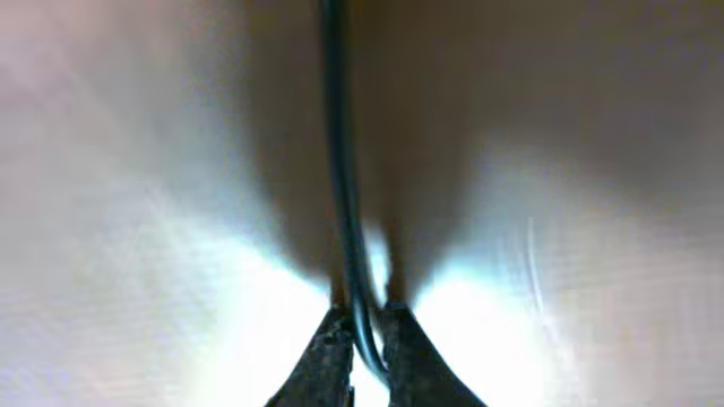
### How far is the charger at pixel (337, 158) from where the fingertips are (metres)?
0.047

